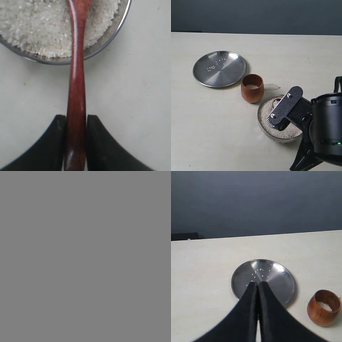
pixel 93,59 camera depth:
245 millimetres
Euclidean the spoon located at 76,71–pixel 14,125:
140 millimetres
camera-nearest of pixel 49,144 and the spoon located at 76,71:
pixel 49,144
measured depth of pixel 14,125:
215 millimetres
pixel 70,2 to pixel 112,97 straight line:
185 millimetres
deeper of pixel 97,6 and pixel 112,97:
pixel 112,97
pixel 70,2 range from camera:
114 millimetres
